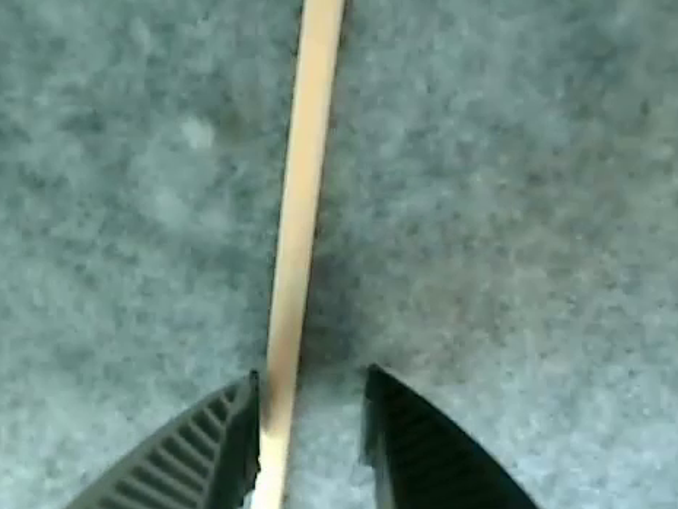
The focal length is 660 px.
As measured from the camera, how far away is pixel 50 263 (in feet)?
0.409

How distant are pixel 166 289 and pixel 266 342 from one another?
2.2 cm

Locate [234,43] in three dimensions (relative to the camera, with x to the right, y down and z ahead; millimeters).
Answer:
(-18, -37, 118)

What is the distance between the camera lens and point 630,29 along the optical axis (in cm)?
12.3

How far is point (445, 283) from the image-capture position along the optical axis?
132 millimetres

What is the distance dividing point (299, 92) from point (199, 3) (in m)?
0.022

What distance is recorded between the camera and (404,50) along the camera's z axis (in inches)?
4.70

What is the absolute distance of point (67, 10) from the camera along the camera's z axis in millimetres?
114

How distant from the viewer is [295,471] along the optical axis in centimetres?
14.0

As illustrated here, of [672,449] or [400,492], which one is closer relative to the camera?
[400,492]

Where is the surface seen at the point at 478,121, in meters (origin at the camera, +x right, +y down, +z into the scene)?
(0.026, -0.025, 0.124)

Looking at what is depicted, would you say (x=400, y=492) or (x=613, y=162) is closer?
(x=400, y=492)

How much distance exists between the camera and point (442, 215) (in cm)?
12.8

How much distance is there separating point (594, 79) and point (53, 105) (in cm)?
9.8

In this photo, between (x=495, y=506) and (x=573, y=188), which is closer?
(x=495, y=506)

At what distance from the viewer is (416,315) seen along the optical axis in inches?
5.24

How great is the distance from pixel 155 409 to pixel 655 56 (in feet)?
0.390

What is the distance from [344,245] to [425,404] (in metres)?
0.034

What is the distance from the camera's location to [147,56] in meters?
0.117

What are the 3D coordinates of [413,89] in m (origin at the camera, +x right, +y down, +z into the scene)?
(0.013, -0.030, 0.121)

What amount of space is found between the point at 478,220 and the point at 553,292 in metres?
0.023
